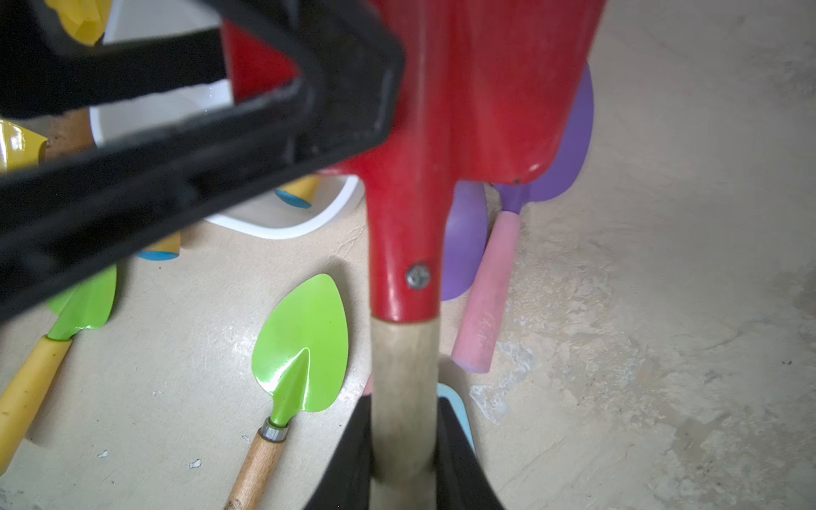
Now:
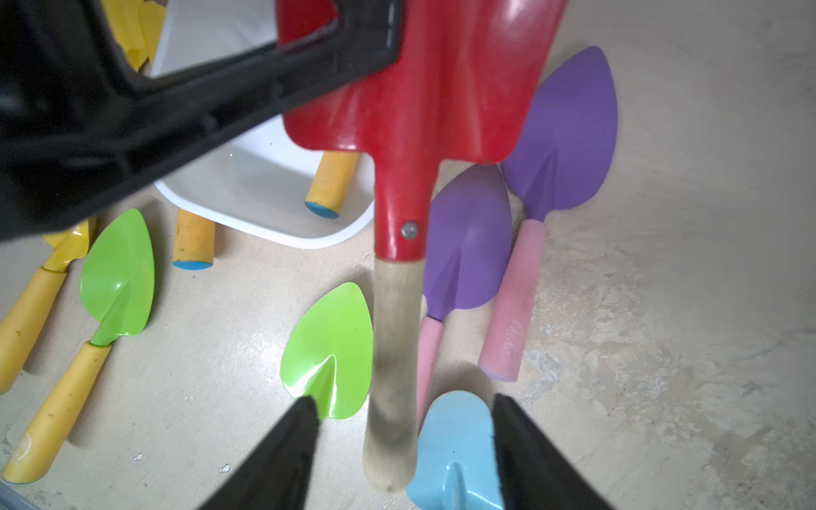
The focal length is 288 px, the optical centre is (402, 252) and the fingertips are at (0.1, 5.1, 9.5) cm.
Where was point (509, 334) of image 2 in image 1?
[481, 326]
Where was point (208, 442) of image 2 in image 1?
[178, 437]
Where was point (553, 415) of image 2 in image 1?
[526, 405]
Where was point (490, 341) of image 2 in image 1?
[463, 333]
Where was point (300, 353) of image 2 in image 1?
[272, 347]
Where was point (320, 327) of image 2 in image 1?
[293, 319]
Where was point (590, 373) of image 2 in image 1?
[562, 364]
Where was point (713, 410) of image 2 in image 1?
[677, 397]
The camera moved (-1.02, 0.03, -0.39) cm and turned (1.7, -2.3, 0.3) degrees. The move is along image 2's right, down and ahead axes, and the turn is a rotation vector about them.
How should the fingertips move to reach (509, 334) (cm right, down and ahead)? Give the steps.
Same point in image 1: (481, 326)
Lens distortion: small
Corrected for the turn = (481, 326) rotated by (-1.7, 2.3, -0.3) degrees = (495, 336)
Parallax in x = 495 - 509 = -14 px
Pixels from centre = 495 - 402 = 93 px
Depth = (focal length * move right - pixels from centre * move ahead) / parallax = (288 * (-1.02) - 93 * (-0.39)) / (-14) = (-293.76 - (-36.27)) / (-14) = -257.49 / (-14) = 18.4 cm
Right of the camera ~ 6.8 cm
Down from the camera ~ 4.9 cm
Offset = (right, down, depth) - fingertips = (6.8, 4.9, 18.4) - (0.1, 5.1, 9.5) = (6.7, -0.2, 8.9) cm
Is that point where the fingertips would close? no
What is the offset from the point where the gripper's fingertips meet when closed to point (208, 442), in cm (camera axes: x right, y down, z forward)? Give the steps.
Same point in image 1: (178, 437)
Lens distortion: small
Corrected for the turn = (178, 437) rotated by (-1.7, 2.3, -0.3) degrees = (193, 445)
Parallax in x = 193 - 208 = -15 px
Pixels from centre = 193 - 402 = -209 px
Depth = (focal length * move right - pixels from centre * move ahead) / parallax = (288 * (-1.02) - (-209) * (-0.39)) / (-15) = (-293.76 - 81.51) / (-15) = -375.27 / (-15) = 25.0 cm
Right of the camera ~ -16.9 cm
Down from the camera ~ 15.4 cm
Offset = (right, down, depth) - fingertips = (-16.9, 15.4, 25.0) - (0.1, 5.1, 9.5) = (-17.0, 10.3, 15.5) cm
Is that point where the fingertips would close? no
